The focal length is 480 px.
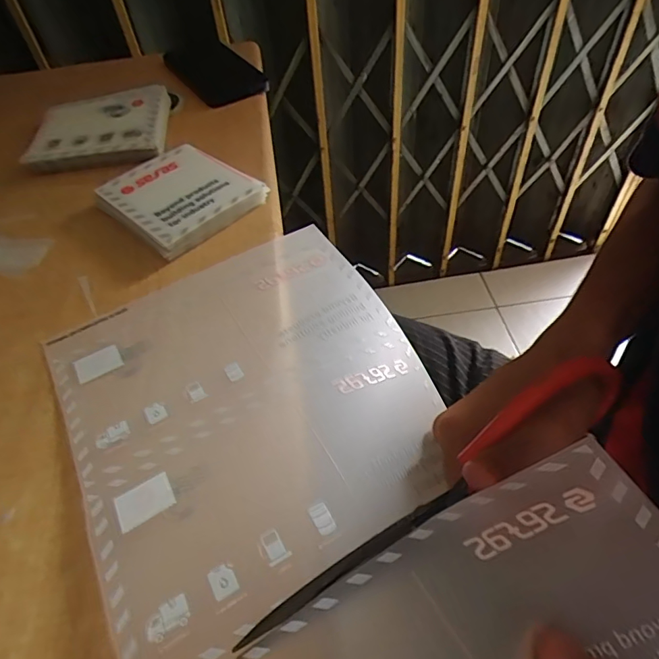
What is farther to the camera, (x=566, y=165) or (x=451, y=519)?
(x=566, y=165)

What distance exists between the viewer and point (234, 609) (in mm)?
202

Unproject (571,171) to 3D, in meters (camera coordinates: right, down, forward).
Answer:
(0.603, -0.393, 1.197)

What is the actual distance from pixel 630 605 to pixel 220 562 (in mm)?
165

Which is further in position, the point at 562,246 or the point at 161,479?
the point at 562,246

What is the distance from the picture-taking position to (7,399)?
299mm

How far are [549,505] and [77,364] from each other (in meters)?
0.281

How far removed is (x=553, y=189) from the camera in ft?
4.094

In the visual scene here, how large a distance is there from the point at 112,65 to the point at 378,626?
67.5 cm

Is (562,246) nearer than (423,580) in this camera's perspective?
No

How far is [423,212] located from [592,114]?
424mm

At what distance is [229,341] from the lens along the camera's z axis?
31.5 cm

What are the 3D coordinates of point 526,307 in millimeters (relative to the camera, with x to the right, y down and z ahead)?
(534, -59, 1300)

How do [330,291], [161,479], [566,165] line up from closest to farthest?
[161,479] → [330,291] → [566,165]

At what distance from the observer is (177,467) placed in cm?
25.5

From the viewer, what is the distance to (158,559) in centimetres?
22.2

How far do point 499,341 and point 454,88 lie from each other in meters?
0.630

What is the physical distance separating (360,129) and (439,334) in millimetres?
662

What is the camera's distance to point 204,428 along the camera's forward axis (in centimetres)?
26.9

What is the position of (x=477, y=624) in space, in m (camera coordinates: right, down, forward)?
(0.058, 0.116, 0.188)

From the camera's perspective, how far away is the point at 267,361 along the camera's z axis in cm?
29.8

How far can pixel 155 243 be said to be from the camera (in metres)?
0.363

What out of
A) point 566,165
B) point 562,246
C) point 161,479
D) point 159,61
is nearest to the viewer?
point 161,479
